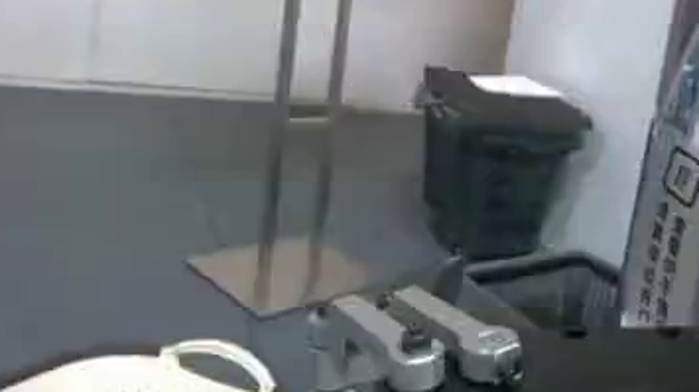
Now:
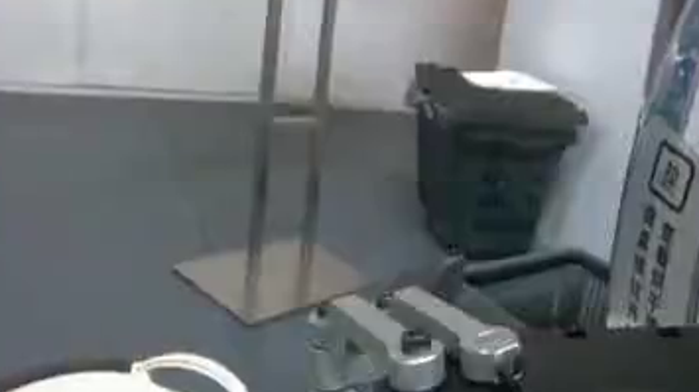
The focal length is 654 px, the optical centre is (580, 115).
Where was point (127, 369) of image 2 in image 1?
[156, 353]
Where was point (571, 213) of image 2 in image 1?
[576, 215]
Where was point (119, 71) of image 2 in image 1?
[131, 69]
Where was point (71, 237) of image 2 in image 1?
[89, 230]
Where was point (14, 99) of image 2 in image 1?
[29, 94]
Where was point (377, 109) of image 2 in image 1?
[385, 110]
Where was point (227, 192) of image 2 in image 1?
[238, 189]
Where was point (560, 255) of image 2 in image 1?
[564, 255]
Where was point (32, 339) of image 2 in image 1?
[54, 327]
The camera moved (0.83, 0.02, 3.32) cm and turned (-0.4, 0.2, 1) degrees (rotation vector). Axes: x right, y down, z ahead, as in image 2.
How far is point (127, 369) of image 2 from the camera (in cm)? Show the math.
Match in image 1: (156, 353)
Lens distortion: too large to triangulate
Depth by eye: about 64.3 cm
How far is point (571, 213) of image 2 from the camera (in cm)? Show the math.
Match in image 1: (576, 215)
Lens distortion: small
With the camera's turn undone = (576, 215) rotated by (0.4, -0.2, -1) degrees = (575, 210)
Shift in x = 575 - 571 = 4 px, too small to triangulate
Depth by eye: about 174.8 cm
